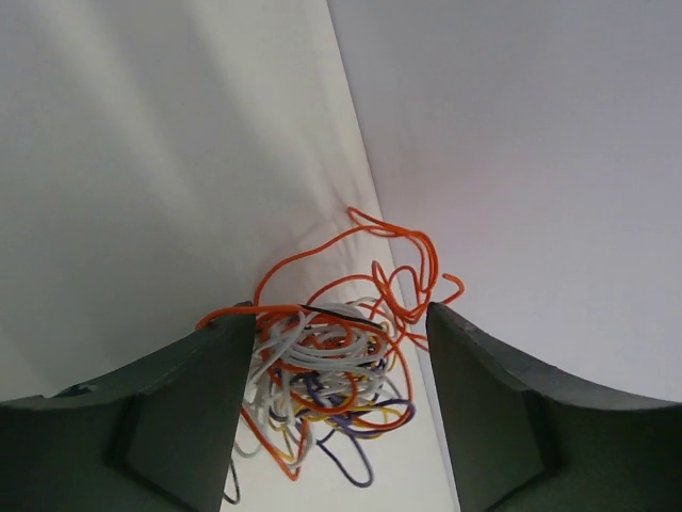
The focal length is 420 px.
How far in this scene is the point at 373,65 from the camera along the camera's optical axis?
0.170 metres

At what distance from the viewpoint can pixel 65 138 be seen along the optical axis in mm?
105

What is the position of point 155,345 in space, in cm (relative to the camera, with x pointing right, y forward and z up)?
(-6.4, 14.0, -2.8)

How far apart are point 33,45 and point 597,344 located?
246 millimetres

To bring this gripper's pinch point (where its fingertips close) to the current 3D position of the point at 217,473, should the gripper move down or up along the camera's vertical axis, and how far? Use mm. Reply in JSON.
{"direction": "down", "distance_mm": 37}

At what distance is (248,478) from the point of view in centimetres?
19.6

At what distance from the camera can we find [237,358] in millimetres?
125

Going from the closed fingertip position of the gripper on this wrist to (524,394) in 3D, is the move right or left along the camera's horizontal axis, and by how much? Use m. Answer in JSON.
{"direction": "right", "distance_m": 0.032}

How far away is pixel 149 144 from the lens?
12.3cm

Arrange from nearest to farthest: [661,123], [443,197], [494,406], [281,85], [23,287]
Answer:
[494,406] < [23,287] < [661,123] < [281,85] < [443,197]

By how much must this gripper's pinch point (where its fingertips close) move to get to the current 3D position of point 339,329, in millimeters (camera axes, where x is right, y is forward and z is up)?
(0, 16, -9)

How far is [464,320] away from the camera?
122mm

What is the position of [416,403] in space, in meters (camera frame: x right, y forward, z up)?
(0.060, 0.350, -0.118)

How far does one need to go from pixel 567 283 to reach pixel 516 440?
142mm

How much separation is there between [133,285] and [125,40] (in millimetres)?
70

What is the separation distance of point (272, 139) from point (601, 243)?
0.451 ft

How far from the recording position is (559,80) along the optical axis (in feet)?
0.442

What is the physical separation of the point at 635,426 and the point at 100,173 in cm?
12.8

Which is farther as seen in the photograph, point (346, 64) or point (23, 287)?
point (346, 64)

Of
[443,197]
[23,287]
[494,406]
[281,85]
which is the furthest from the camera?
[443,197]

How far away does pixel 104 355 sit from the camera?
12.7 cm

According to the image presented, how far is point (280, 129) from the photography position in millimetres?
162

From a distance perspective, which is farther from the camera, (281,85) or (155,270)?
(281,85)

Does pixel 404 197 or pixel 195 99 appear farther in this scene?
pixel 404 197

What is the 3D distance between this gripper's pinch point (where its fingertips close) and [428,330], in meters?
0.032

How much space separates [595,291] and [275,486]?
18.3 cm

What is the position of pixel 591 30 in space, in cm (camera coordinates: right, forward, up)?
(7.3, 12.1, 6.8)
